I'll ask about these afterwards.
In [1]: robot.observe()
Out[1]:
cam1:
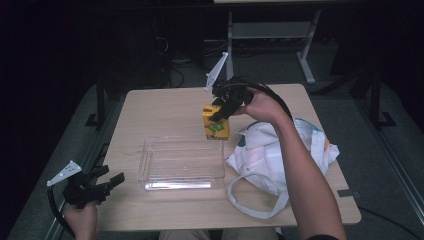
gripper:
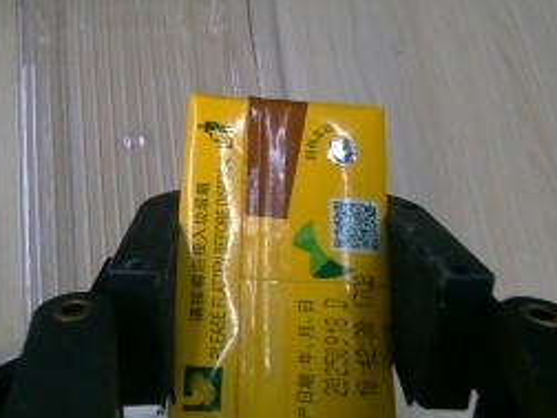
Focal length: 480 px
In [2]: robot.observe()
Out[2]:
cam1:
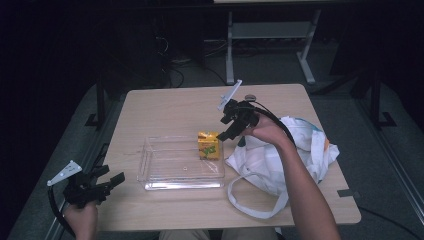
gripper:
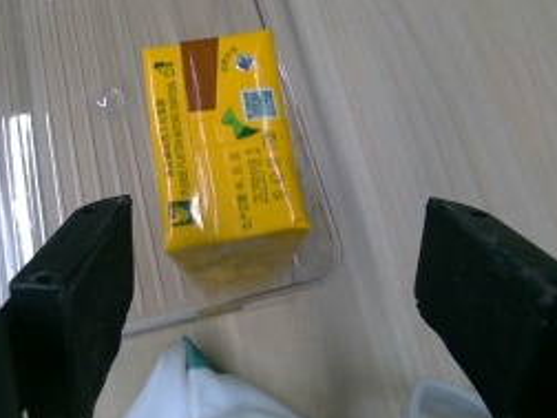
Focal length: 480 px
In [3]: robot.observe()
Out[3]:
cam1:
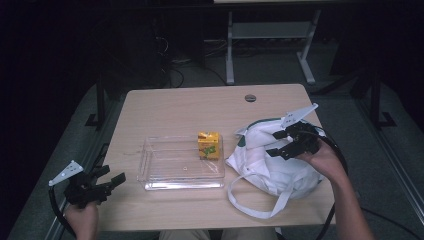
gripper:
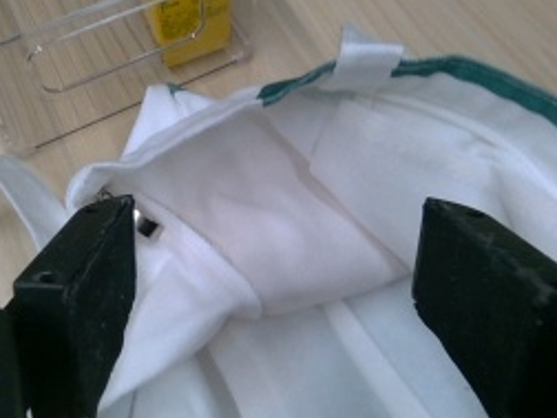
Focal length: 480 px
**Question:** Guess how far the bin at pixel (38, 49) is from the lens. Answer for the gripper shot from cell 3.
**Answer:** 19.3 centimeters

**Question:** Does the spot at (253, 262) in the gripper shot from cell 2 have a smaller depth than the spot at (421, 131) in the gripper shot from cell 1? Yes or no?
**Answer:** yes

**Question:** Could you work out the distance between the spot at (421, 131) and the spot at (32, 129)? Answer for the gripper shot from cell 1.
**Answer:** 28.2 centimeters

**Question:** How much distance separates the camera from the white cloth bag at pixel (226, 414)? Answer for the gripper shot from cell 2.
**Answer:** 18.9 centimeters

